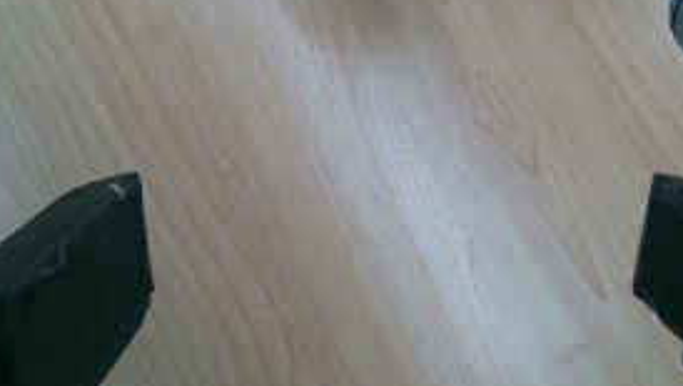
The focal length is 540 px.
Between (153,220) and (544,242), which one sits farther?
(544,242)

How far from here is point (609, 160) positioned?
280mm

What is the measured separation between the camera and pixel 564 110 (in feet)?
0.912

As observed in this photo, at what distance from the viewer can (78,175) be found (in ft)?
0.822

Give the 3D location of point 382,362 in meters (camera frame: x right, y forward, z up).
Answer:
(0.020, 0.263, -0.081)

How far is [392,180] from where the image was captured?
0.267m

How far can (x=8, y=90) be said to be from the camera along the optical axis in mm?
248

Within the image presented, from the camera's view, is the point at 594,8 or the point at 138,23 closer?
the point at 138,23

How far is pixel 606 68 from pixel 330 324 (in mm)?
195

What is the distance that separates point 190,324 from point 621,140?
0.236m

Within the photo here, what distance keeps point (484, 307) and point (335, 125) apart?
0.381 feet

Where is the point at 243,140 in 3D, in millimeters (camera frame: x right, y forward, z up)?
(-47, 259, 25)

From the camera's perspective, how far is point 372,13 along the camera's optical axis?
10.56 inches

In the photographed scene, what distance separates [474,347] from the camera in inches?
10.58

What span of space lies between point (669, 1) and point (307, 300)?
9.84 inches

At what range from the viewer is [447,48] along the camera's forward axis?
10.70 inches

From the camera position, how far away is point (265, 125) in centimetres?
26.1

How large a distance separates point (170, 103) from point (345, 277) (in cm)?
11.8

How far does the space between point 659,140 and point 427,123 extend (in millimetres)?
126

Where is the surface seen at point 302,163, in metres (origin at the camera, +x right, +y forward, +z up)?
(-0.019, 0.262, 0.015)

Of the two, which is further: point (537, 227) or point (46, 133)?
point (537, 227)
